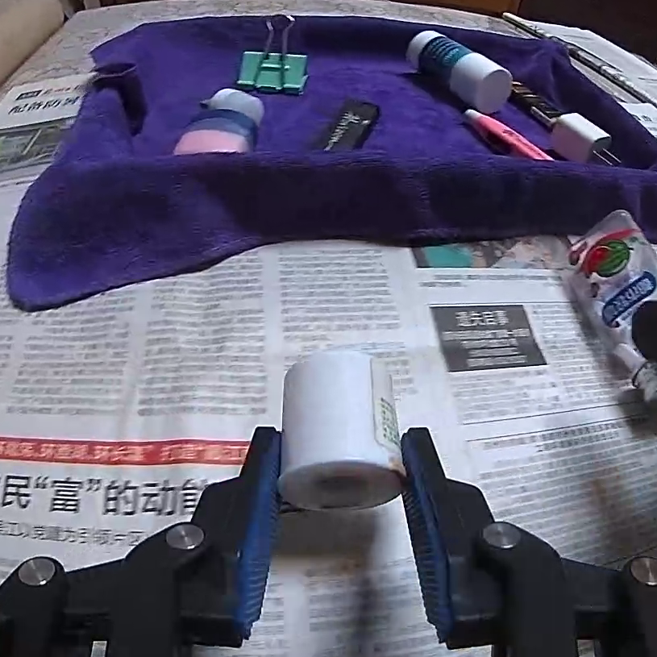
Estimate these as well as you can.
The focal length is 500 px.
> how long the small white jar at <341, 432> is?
4 centimetres
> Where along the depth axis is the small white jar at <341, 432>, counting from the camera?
10 centimetres
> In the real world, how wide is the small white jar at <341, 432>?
3 centimetres
